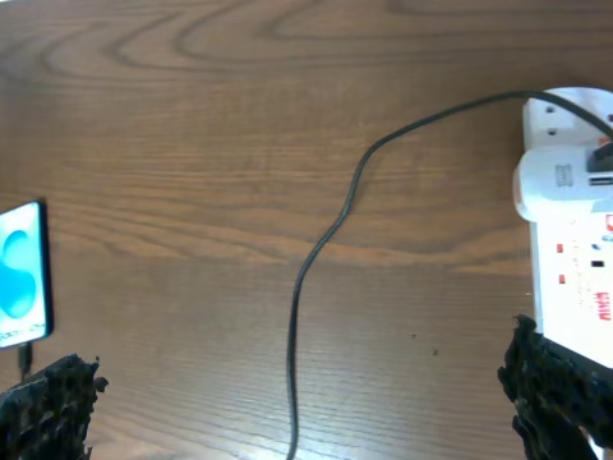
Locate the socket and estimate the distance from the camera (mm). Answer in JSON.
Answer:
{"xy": [599, 276], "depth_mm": 297}

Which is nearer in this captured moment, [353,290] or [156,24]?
[353,290]

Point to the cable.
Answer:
(321,244)

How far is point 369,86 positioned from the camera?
39.3cm

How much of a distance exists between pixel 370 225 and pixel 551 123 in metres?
0.158

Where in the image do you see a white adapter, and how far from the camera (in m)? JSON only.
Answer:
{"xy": [568, 179], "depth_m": 0.287}

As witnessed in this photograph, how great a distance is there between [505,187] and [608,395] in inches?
11.93

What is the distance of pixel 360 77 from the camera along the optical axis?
1.302ft

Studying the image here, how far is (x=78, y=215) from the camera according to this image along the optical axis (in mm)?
455

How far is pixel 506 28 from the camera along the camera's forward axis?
370mm

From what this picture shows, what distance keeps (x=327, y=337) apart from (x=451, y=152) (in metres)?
0.192

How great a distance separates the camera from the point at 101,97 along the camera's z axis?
477 millimetres

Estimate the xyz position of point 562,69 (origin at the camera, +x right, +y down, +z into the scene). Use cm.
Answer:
(21.1, -13.3, 35.2)

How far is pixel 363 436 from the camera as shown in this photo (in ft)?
1.110

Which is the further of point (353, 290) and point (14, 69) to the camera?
point (14, 69)

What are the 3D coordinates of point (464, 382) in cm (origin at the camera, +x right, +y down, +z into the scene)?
(12.1, 11.8, 32.7)

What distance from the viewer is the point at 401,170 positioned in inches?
14.59

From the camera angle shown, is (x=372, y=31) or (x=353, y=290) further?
(x=372, y=31)

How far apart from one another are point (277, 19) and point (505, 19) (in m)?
0.217

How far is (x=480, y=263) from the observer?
0.340 meters
